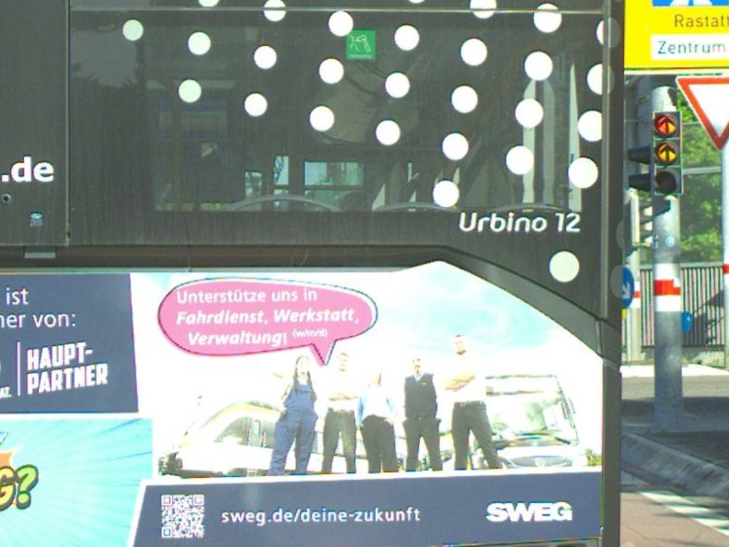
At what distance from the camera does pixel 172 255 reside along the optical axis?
905cm

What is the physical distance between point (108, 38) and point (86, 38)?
6 centimetres

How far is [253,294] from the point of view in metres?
9.25

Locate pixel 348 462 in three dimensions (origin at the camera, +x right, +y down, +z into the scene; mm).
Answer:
(-46, 540, 9045)

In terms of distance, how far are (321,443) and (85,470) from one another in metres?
0.68

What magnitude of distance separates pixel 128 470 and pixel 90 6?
4.37ft

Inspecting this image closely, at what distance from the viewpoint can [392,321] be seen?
9.07m

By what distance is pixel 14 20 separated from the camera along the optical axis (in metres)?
9.04

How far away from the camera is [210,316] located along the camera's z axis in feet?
30.9

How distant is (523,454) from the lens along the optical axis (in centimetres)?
911

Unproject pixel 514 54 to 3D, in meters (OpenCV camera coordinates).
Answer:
(0.43, -0.63, 9.15)

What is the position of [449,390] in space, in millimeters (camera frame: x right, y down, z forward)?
(246, 335, 9068)

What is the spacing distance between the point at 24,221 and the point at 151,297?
43 cm

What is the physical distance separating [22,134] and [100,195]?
0.92 ft

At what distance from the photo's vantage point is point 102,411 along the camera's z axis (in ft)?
29.7

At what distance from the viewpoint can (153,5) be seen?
8.99m

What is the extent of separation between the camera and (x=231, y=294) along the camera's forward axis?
9281 mm

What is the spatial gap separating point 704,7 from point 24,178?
2232 cm
